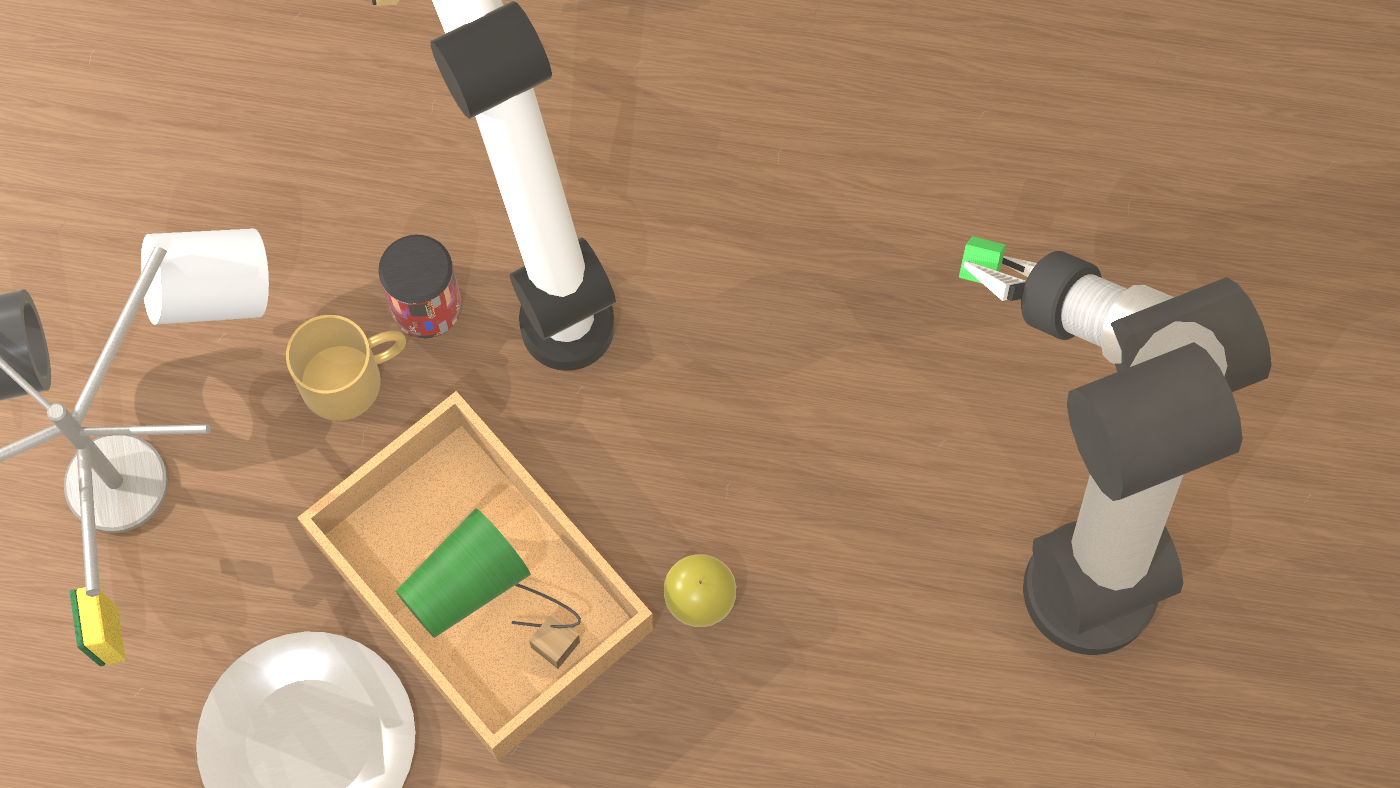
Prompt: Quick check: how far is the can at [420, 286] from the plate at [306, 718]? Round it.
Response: 44 cm

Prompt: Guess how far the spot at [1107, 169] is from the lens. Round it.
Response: 242 cm

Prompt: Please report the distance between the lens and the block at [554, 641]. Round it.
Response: 221 cm

